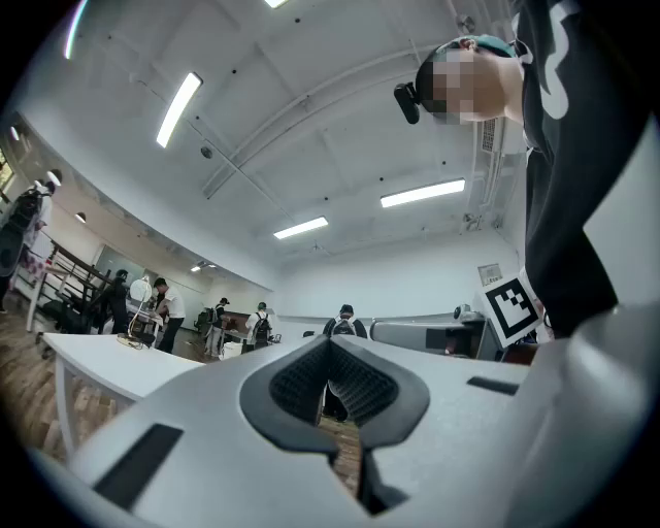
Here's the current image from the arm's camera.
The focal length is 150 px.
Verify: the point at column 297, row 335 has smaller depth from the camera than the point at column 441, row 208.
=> No.
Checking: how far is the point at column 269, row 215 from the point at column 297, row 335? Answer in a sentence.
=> The real-world distance between the point at column 269, row 215 and the point at column 297, row 335 is approximately 2.99 m.
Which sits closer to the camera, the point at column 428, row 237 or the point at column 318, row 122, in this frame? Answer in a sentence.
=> Measured from the camera, the closer of the point at column 428, row 237 and the point at column 318, row 122 is the point at column 318, row 122.
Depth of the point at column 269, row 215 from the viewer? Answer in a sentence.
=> The camera depth at the point at column 269, row 215 is 3.38 m.
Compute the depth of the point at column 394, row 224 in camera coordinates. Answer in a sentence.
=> The point at column 394, row 224 appears at a camera distance of 3.12 m.
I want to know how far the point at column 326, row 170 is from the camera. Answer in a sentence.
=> The distance between the lens and the point at column 326, row 170 is 2.39 m.
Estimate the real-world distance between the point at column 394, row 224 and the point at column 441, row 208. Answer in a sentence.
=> The segment joining the point at column 394, row 224 and the point at column 441, row 208 has a length of 1.01 m.
